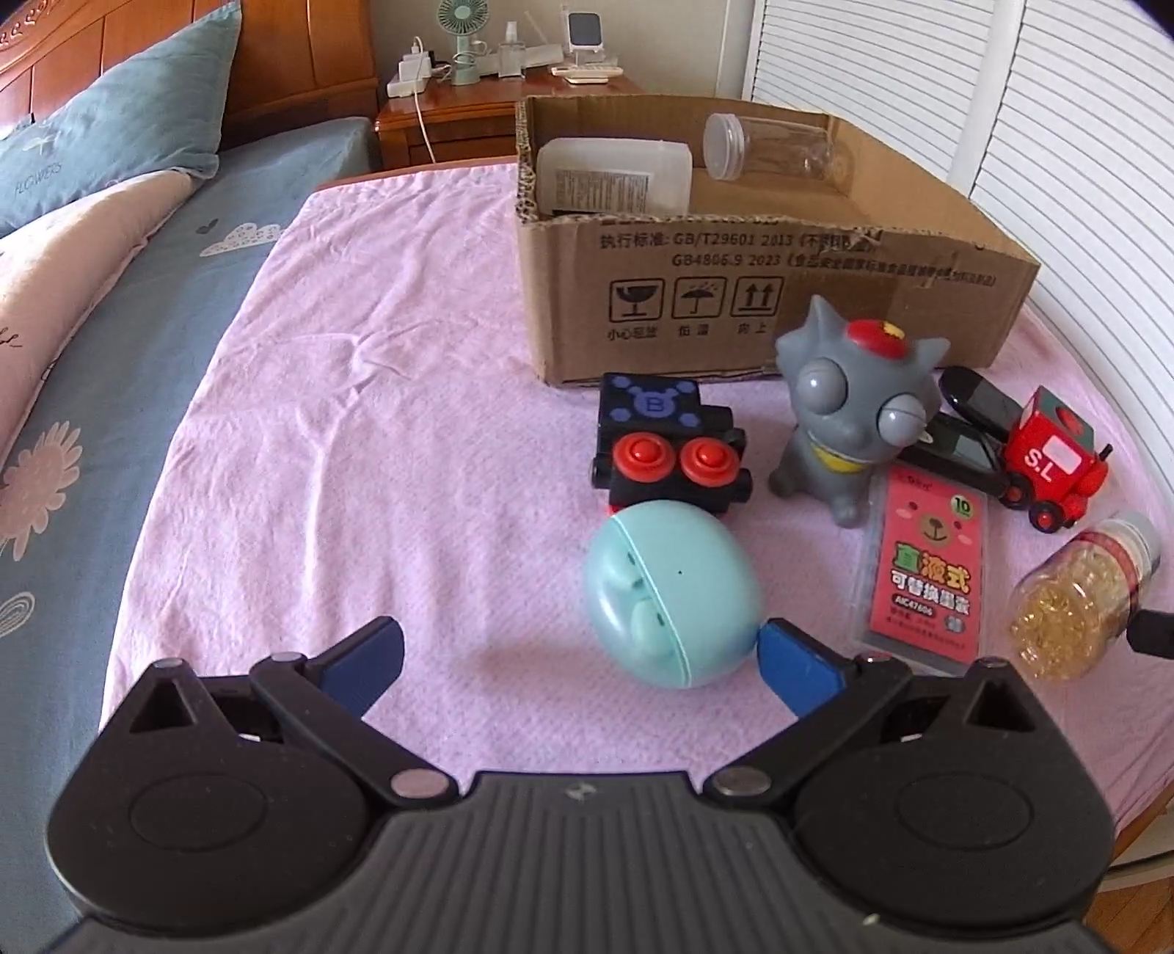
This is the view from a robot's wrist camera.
### Report the depth value at the nightstand. (in cm)
73.7

### Hey, how wide's the mint egg-shaped case, in cm?
4.8

### how wide would u say the black toy train is
(in cm)
4.9

### Which one is farther, camera-wise: the white bottle or the black toy train?
white bottle

### Please report the distance between the lens and the pink card pack. (in cm)
16.2

### How far off is the cardboard box from whoever took this picture, in cm?
19.2

